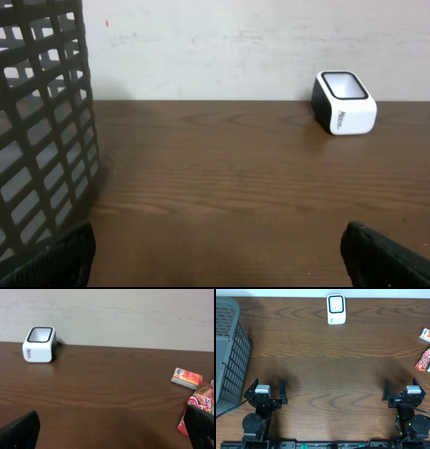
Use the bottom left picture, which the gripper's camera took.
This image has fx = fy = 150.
Work out whether pixel (98, 404) or the scanner at (40, 344) is the more distant one.
A: the scanner at (40, 344) B: pixel (98, 404)
Answer: A
Work out whether pixel (131, 404) or pixel (17, 424) is the more distant one.
A: pixel (131, 404) B: pixel (17, 424)
Answer: A
Work out whether pixel (194, 427) or pixel (102, 404) is the more distant one.
A: pixel (194, 427) B: pixel (102, 404)
Answer: B
Work out whether pixel (193, 348) or pixel (24, 372) is the more distant one.
A: pixel (24, 372) B: pixel (193, 348)
Answer: B
What is the direct line distance between pixel (102, 404) and the scanner at (40, 344)?
A: 26.7 cm B: 13.2 cm C: 109.2 cm D: 54.0 cm
Answer: A
